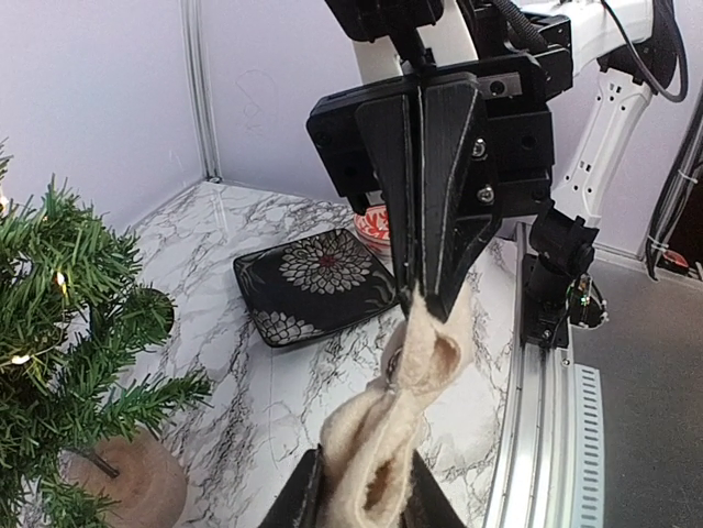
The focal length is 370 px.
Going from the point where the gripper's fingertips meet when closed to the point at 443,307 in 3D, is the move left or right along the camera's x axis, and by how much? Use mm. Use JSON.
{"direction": "right", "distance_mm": 21}

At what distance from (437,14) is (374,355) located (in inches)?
14.63

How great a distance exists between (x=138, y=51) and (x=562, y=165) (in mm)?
845

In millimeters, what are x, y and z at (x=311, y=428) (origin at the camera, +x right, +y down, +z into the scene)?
(-48, 159, 352)

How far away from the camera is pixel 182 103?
0.720 metres

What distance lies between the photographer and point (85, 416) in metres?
0.180

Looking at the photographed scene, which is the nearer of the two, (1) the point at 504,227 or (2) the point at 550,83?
(2) the point at 550,83

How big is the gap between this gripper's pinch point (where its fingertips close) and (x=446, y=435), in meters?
0.291

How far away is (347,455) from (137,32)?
805mm

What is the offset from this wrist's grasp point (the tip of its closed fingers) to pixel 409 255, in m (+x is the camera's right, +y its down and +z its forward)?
(0.013, -0.057, 0.007)

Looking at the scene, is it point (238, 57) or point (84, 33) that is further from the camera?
point (238, 57)

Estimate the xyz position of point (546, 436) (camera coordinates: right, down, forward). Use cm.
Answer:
(20.2, 17.7, 33.8)

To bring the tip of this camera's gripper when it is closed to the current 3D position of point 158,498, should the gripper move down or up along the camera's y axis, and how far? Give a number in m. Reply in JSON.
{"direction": "down", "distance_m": 0.136}

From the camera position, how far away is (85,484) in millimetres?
232

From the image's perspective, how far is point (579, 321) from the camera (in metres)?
0.467

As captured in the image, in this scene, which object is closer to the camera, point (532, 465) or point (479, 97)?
point (479, 97)

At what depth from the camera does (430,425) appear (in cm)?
35.6

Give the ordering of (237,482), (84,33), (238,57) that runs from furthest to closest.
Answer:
(238,57), (84,33), (237,482)

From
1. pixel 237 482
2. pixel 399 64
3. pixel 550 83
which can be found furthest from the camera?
pixel 237 482

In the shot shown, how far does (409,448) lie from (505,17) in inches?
8.98

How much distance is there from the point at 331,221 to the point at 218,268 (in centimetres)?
22.0

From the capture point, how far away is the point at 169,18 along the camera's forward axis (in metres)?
0.588

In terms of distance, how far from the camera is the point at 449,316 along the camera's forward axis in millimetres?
100

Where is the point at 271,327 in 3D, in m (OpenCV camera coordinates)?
(-0.105, 0.068, 0.437)

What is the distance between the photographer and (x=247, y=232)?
0.632 metres

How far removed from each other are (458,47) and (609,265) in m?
0.627

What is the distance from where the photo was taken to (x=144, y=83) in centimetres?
59.8
